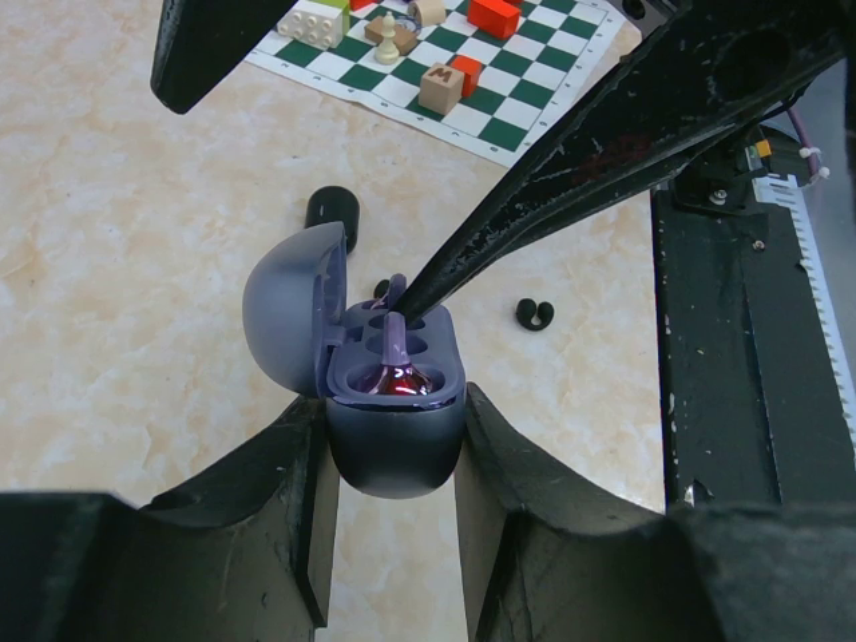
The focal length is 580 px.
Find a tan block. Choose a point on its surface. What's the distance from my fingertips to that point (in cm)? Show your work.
Where the fingertips would meet: pixel (394, 396), depth: about 14.9 cm
Tan block: pixel (442, 80), depth: about 51.5 cm
Ahead = object depth - fingertip depth = 51.5 - 14.9 = 36.6 cm
Right of the fingertips: about 4.2 cm
Down from the fingertips: about -23.4 cm
Total distance = sqrt(ahead^2 + right^2 + down^2) = sqrt(36.6^2 + 4.2^2 + (-23.4)^2) = 43.6 cm
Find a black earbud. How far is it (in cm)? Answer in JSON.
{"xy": [524, 310], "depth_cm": 40.6}
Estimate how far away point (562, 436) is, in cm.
36.5
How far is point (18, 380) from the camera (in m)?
0.359
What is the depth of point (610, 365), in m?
0.397
